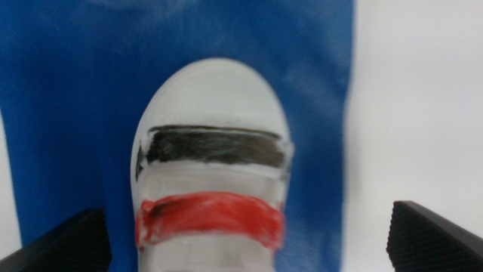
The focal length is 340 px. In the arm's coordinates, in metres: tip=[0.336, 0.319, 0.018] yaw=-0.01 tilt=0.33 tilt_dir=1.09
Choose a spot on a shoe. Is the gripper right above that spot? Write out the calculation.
Shoe: pixel (211, 181)
Where the gripper would land: (257, 229)
Gap right in the picture ~ -0.015 m
Gap up in the picture ~ 0.017 m
Picture right, in the arm's axes = (cos(yaw), sin(yaw)) = (cos(-0.01), sin(-0.01)) = (1.000, -0.010)
Picture up, in the arm's axes = (-sin(yaw), cos(yaw)) = (0.010, 1.000)
Move = gap right * picture right + gap up * picture up = -0.015 * (1.000, -0.010) + 0.017 * (0.010, 1.000) = (-0.015, 0.017) m
New position = tip + move = (0.336, 0.319) + (-0.015, 0.017) = (0.321, 0.336) m
Length of the move = sqrt((-0.015)**2 + 0.017**2) = 0.023 m
Lined up (within 0.02 m)? 0.023 >= 0.02, so no
